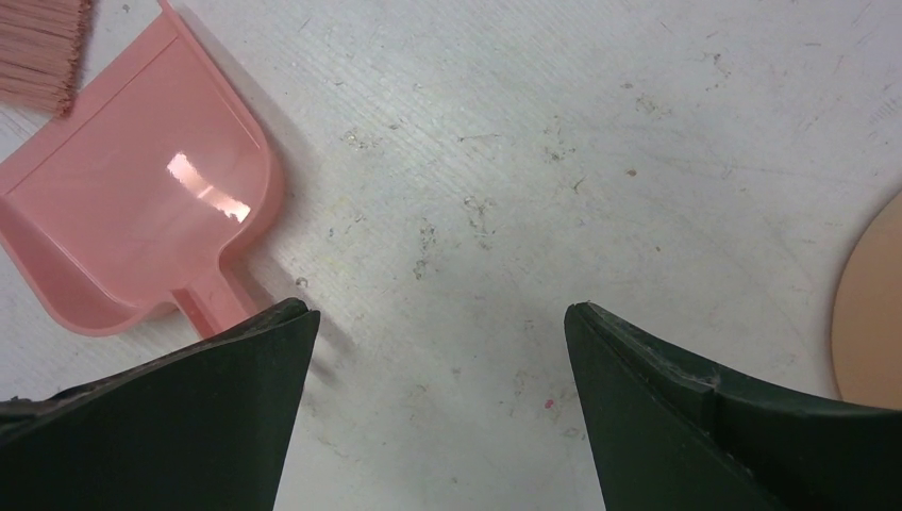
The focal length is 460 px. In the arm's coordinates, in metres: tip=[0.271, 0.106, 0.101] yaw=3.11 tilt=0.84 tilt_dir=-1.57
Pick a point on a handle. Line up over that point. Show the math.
Handle: pixel (214, 300)
Going straight down, the gripper lands at: (446, 283)
Gap right in the picture ≈ -0.111 m
Gap up in the picture ≈ -0.007 m
Picture right, in the arm's axes = (cos(yaw), sin(yaw)) = (cos(3.11), sin(3.11)) = (-1.000, 0.032)
Picture up, in the arm's axes = (-sin(yaw), cos(yaw)) = (-0.032, -1.000)
Move = gap right · picture right + gap up · picture up = -0.111 · (-1.000, 0.032) + (-0.007) · (-0.032, -1.000) = (0.111, 0.003) m
New position = tip + move = (0.271, 0.106) + (0.111, 0.003) = (0.382, 0.109) m
Length of the move = √(0.111² + 0.003²) = 0.111 m
Lined up to begin with (within 0.02 m)? 0.111 ≥ 0.02, so no
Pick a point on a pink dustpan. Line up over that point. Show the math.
Pink dustpan: pixel (142, 186)
Going straight down, the gripper lands at: (446, 283)
Gap right in the picture ≈ -0.165 m
Gap up in the picture ≈ 0.051 m
Picture right, in the arm's axes = (cos(yaw), sin(yaw)) = (cos(3.11), sin(3.11)) = (-1.000, 0.032)
Picture up, in the arm's axes = (-sin(yaw), cos(yaw)) = (-0.032, -1.000)
Move = gap right · picture right + gap up · picture up = -0.165 · (-1.000, 0.032) + 0.051 · (-0.032, -1.000) = (0.163, -0.056) m
New position = tip + move = (0.271, 0.106) + (0.163, -0.056) = (0.434, 0.050) m
Length of the move = √(0.163² + (-0.056)²) = 0.172 m
Lined up to begin with (within 0.02 m)? 0.172 ≥ 0.02, so no
